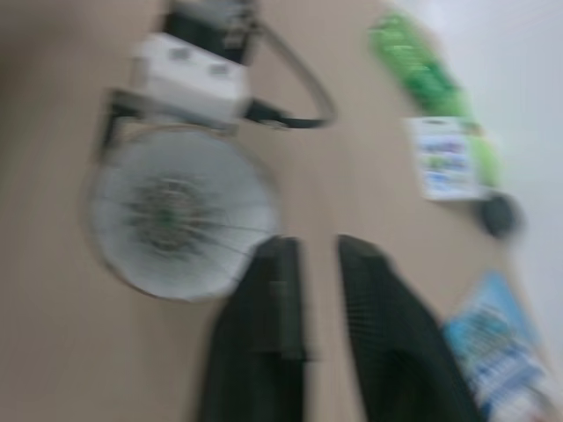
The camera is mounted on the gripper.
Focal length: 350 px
Input: Can you tell me whether pixel (519, 348) or pixel (508, 283) is closer to the camera?
[a] pixel (519, 348)
[b] pixel (508, 283)
Output: [a]
Input: distance camera pixel (493, 144)
[a] 33.9 centimetres
[b] 62.0 centimetres
Output: [b]
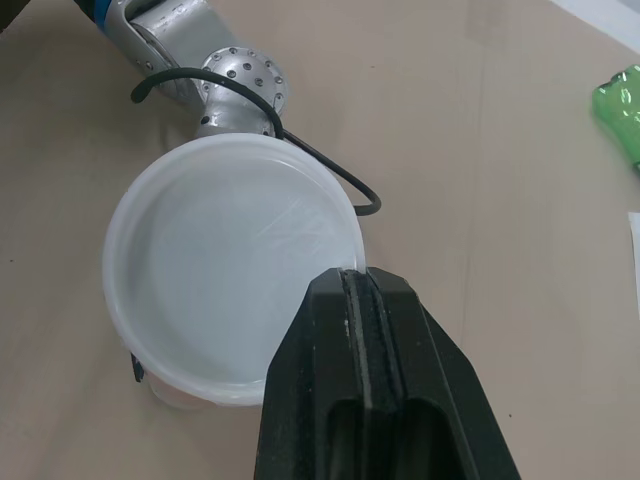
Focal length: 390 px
Input: Can you tell me whether the white lid at (225, 269) or pixel (453, 223) is closer to the camera?
[a] pixel (453, 223)
[b] the white lid at (225, 269)
Output: [b]
Input: distance camera pixel (212, 121)
[a] 87.3 centimetres
[b] 23.7 centimetres
[c] 36.6 centimetres
[d] 56.5 centimetres
Output: [b]
